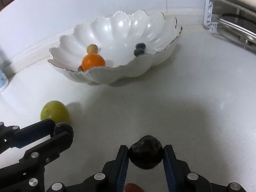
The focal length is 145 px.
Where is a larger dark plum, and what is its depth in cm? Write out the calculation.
Location: (146, 155)
Endpoints: (137, 141), (156, 166)
Size in the image = √((156 - 137)² + (166 - 141)²) = 31 px
Real size ≈ 2.6 cm
Distance from the camera = focal length × real size / size in the image = 145 × 2.6 / 31 = 12.2 cm
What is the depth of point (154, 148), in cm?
11.3
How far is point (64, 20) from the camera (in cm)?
32.2
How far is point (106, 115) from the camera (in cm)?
21.8
